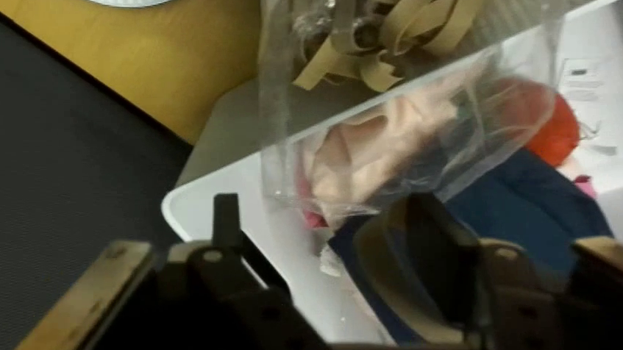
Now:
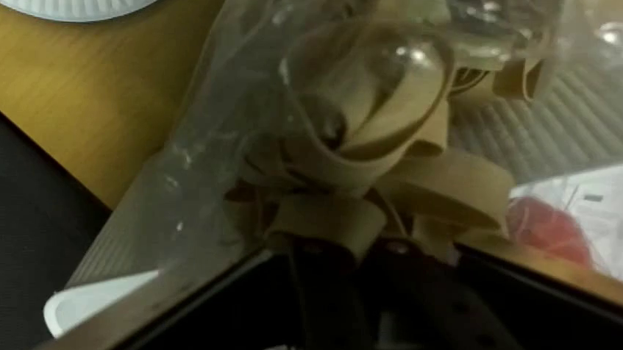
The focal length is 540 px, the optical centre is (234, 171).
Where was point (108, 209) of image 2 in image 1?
[191, 145]
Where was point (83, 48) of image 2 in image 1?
[157, 24]
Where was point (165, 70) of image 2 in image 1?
[220, 30]
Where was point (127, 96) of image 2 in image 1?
[195, 56]
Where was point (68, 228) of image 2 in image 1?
[165, 167]
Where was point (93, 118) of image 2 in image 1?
[172, 77]
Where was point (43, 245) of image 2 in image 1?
[149, 181]
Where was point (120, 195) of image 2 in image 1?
[201, 135]
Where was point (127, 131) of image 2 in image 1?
[199, 83]
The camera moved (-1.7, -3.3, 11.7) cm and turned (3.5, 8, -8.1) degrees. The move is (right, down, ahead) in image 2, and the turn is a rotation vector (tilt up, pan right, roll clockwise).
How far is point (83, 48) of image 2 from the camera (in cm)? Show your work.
In image 1: (157, 24)
Lens distortion: small
With the camera's turn undone = (157, 24) rotated by (-3.5, -8, 8.1) degrees = (100, 41)
Disparity in x = 100 - 83 = 17 px
Pixels from centre = 100 - 234 = -134 px
Depth = (focal length × move right - pixels from centre × move ahead) / disparity = (540 × (-1.7) - (-134) × 11.7) / 17 = (-918 - (-1567.8)) / 17 = 649.8 / 17 = 38.2 cm
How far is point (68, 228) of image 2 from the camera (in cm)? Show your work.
In image 1: (165, 167)
Lens distortion: small
With the camera's turn undone = (165, 167) rotated by (-3.5, -8, 8.1) degrees = (86, 185)
Disparity in y = 185 - 228 = -43 px
Pixels from centre = 185 - 171 = 14 px
Depth = (focal length × move down - pixels from centre × move ahead) / disparity = (540 × (-3.3) - 14 × 11.7) / (-43) = (-1782 - 163.8) / (-43) = -1945.8 / (-43) = 45.3 cm
